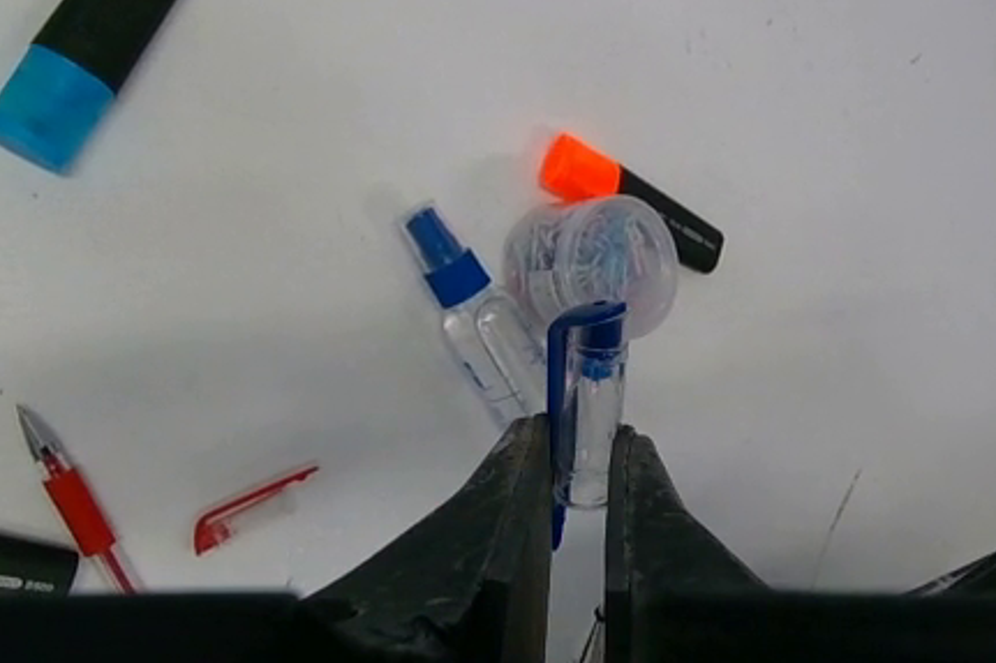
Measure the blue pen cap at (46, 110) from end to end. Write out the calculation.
Actual span ≈ 3.4 cm
Edges: (18, 154), (76, 65)
Apparent span = √((76 − 18)² + (154 − 65)²) = 106 px
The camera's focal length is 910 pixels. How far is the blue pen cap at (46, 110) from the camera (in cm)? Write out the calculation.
Depth = focal length × actual span ÷ apparent span = 910 × 3.4 ÷ 106 = 29.2 cm
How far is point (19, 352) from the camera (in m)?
0.292
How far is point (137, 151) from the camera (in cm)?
31.3
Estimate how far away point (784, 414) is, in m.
0.502
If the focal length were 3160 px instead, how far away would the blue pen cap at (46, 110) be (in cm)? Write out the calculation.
Depth = focal length × actual span ÷ apparent span = 3160 × 3.4 ÷ 106 = 101.4 cm
